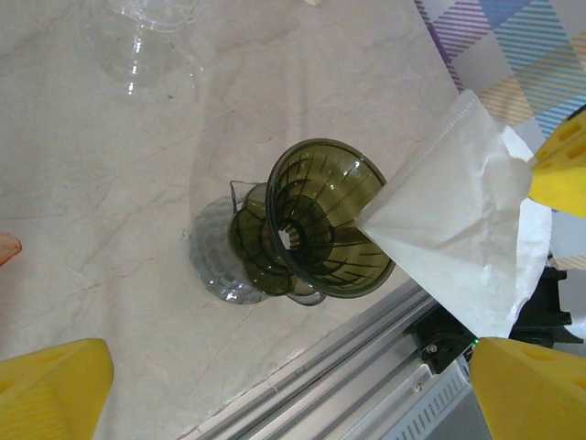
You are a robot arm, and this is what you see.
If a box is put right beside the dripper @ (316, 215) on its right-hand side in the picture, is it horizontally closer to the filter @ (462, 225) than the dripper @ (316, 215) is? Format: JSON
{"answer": "yes"}
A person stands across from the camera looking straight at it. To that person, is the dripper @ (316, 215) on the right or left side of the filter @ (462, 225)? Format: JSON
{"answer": "right"}
